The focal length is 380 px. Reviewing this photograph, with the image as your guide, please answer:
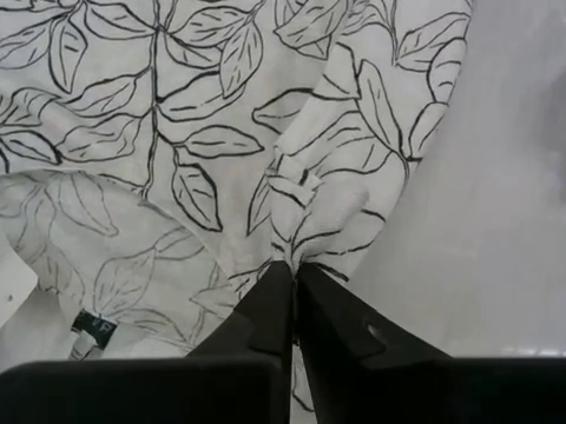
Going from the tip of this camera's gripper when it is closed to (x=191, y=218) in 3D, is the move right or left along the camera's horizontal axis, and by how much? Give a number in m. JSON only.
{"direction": "left", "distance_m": 0.054}

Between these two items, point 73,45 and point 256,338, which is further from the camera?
point 73,45

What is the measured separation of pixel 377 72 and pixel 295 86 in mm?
71

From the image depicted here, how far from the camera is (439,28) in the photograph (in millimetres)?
170

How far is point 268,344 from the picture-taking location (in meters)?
0.062

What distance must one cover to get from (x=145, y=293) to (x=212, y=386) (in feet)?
0.607

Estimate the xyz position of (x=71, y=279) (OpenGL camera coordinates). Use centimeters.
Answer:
(-11.7, -3.7, -20.2)

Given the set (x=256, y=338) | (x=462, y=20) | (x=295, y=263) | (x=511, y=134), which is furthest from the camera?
(x=511, y=134)

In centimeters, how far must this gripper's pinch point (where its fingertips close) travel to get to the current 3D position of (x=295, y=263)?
0.7

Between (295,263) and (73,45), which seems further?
(73,45)

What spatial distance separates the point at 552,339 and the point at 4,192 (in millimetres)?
325

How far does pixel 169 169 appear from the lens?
21.5cm

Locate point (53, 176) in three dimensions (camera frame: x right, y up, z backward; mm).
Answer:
(-133, 21, -212)

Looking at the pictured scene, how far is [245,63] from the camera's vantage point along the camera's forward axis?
22.8 cm

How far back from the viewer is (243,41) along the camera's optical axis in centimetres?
23.0

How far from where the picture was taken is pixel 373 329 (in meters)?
0.068

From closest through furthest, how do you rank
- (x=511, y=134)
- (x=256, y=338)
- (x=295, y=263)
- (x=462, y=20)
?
(x=256, y=338)
(x=295, y=263)
(x=462, y=20)
(x=511, y=134)

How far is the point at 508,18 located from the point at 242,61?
17.3cm

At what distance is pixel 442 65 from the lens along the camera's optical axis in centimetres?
16.8

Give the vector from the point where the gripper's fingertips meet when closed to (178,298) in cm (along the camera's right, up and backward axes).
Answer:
(-6.0, -2.7, -9.6)

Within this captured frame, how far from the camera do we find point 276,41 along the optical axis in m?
0.231

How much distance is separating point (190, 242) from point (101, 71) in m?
0.115

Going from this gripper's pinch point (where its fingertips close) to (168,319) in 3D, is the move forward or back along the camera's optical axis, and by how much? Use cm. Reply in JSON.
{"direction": "forward", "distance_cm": 9.3}

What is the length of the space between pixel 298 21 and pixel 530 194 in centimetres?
17.4

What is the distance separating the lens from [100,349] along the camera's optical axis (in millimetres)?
197

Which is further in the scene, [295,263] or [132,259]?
[132,259]

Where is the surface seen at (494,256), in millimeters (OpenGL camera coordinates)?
(123, -26, -230)
